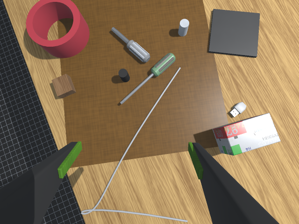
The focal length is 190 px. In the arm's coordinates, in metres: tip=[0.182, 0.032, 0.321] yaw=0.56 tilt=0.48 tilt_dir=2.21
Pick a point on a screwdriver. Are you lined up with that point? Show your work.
Screwdriver: at (155, 71)
Spot straight below the gripper: (150, 142)
Offset right in the image ≈ 0.011 m
Offset up in the image ≈ 0.130 m
Image right, in the arm's axes = (cos(yaw), sin(yaw)) = (cos(0.56), sin(0.56)) = (0.847, 0.531)
Image up, in the arm's axes = (-sin(yaw), cos(yaw)) = (-0.531, 0.847)
Move = offset right × image right + offset up × image up = 0.011 × (0.847, 0.531) + 0.130 × (-0.531, 0.847) = (-0.060, 0.116) m
Goal = tip + move = (0.182, 0.032) + (-0.060, 0.116) = (0.122, 0.148) m
Length of the move = √((-0.060)² + 0.116²) = 0.131 m
Lined up (within 0.02 m)? 0.131 ≥ 0.02, so no
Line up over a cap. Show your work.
Cap: at (124, 75)
Spot straight below the gripper: (150, 142)
Offset right in the image ≈ -0.046 m
Offset up in the image ≈ 0.120 m
Image right, in the arm's axes = (cos(yaw), sin(yaw)) = (cos(0.56), sin(0.56)) = (0.847, 0.531)
Image up, in the arm's axes = (-sin(yaw), cos(yaw)) = (-0.531, 0.847)
Move = offset right × image right + offset up × image up = -0.046 × (0.847, 0.531) + 0.120 × (-0.531, 0.847) = (-0.103, 0.077) m
Goal = tip + move = (0.182, 0.032) + (-0.103, 0.077) = (0.079, 0.109) m
Length of the move = √((-0.103)² + 0.077²) = 0.129 m
Already lined up (within 0.02 m)? 0.129 ≥ 0.02, so no
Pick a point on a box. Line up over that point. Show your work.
Box: at (246, 135)
Spot straight below the gripper: (150, 142)
Offset right in the image ≈ 0.147 m
Offset up in the image ≈ 0.013 m
Image right, in the arm's axes = (cos(yaw), sin(yaw)) = (cos(0.56), sin(0.56)) = (0.847, 0.531)
Image up, in the arm's axes = (-sin(yaw), cos(yaw)) = (-0.531, 0.847)
Move = offset right × image right + offset up × image up = 0.147 × (0.847, 0.531) + 0.013 × (-0.531, 0.847) = (0.118, 0.089) m
Goal = tip + move = (0.182, 0.032) + (0.118, 0.089) = (0.300, 0.121) m
Length of the move = √(0.118² + 0.089²) = 0.148 m
Already lined up (within 0.02 m)? 0.148 ≥ 0.02, so no
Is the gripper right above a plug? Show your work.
Plug: at (237, 109)
Spot straight below the gripper: (150, 142)
Offset right in the image ≈ 0.160 m
Offset up in the image ≈ 0.061 m
Image right, in the arm's axes = (cos(yaw), sin(yaw)) = (cos(0.56), sin(0.56)) = (0.847, 0.531)
Image up, in the arm's axes = (-sin(yaw), cos(yaw)) = (-0.531, 0.847)
Move = offset right × image right + offset up × image up = 0.160 × (0.847, 0.531) + 0.061 × (-0.531, 0.847) = (0.103, 0.137) m
Goal = tip + move = (0.182, 0.032) + (0.103, 0.137) = (0.285, 0.169) m
Length of the move = √(0.103² + 0.137²) = 0.171 m
Lined up (within 0.02 m)? 0.171 ≥ 0.02, so no
